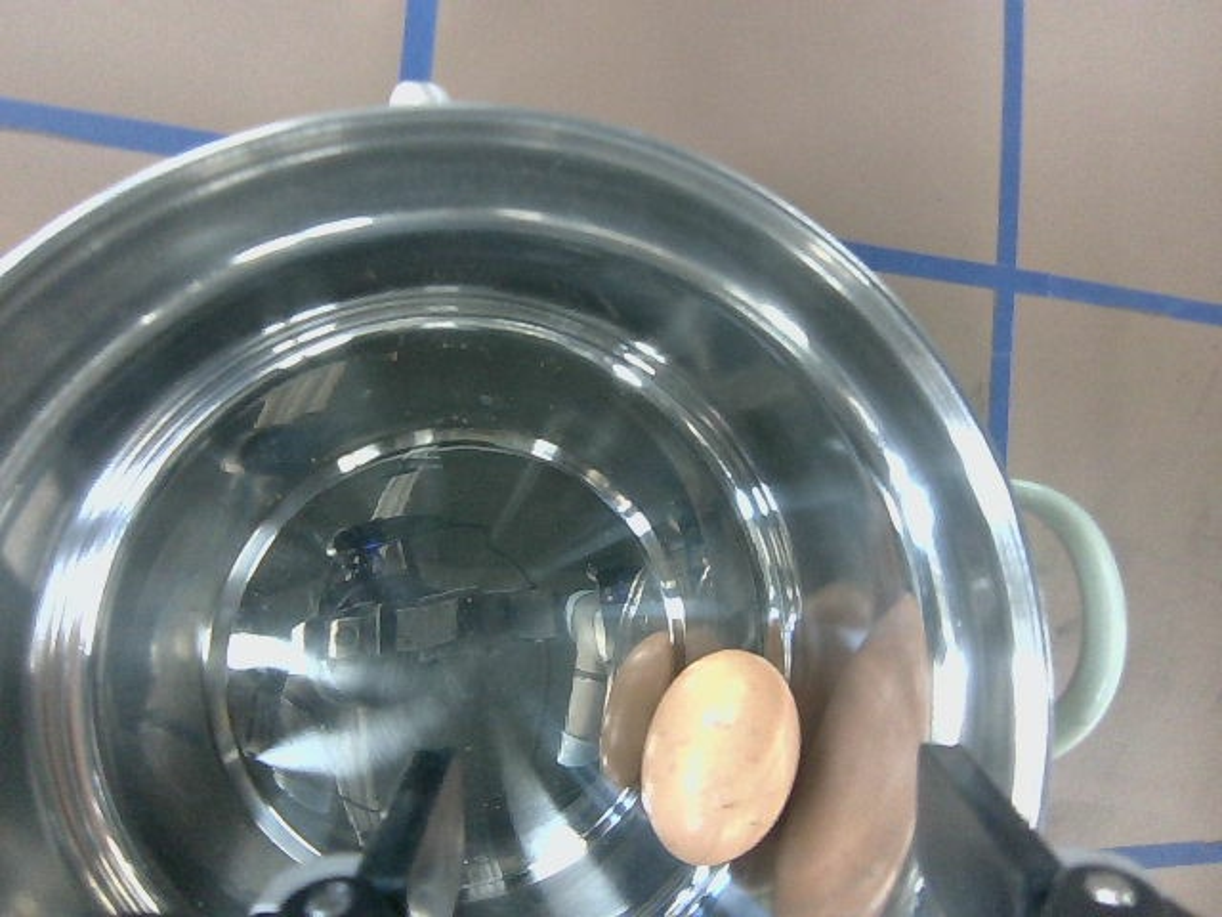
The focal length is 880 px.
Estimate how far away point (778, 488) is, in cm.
25.3
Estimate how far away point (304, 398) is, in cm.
23.4
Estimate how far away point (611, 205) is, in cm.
18.5
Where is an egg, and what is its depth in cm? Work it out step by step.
Pixel: (722, 740)
Edges: (693, 864), (746, 651)
Size in the image = sqrt((746 - 693)^2 + (864 - 651)^2) = 219 px
Real size ≈ 6.0 cm
Distance = focal length * real size / size in the image = 880 * 6.0 / 219 = 24.1 cm
